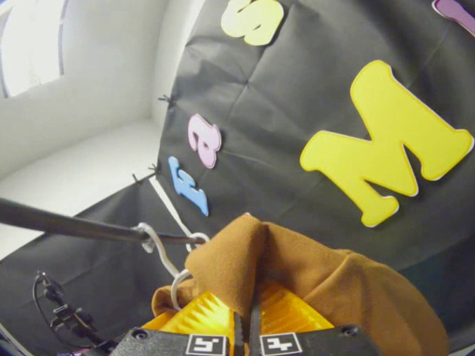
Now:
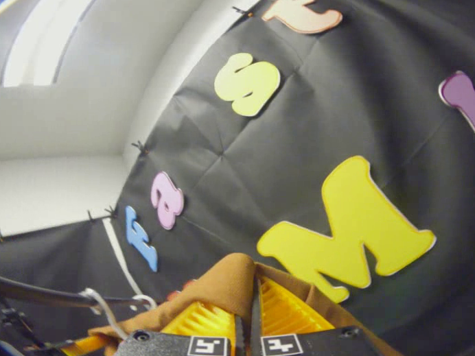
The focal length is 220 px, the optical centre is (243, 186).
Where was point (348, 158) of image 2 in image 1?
[368, 63]
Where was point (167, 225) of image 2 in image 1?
[209, 164]
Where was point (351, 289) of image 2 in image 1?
[400, 198]
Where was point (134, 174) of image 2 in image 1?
[168, 126]
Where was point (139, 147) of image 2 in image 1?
[166, 99]
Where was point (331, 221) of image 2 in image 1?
[367, 124]
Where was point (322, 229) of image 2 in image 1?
[360, 133]
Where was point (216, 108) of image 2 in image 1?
[229, 45]
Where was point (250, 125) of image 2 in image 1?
[267, 52]
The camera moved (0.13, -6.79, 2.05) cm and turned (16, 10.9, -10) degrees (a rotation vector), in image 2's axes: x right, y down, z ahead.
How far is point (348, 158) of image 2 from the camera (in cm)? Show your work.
In image 1: (368, 63)
Lens distortion: too large to triangulate
Depth ~ 42.7 cm
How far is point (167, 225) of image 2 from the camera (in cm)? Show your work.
In image 1: (209, 164)
Lens distortion: too large to triangulate
Depth ~ 81.1 cm
